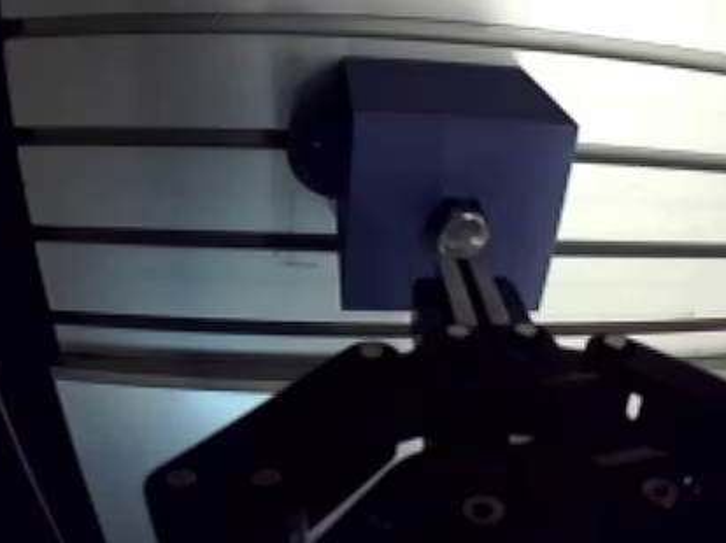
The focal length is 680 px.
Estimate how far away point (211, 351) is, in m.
0.340
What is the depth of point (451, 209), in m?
0.219
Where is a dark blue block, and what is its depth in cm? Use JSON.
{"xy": [462, 133], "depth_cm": 21.2}
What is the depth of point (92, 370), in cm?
33.6
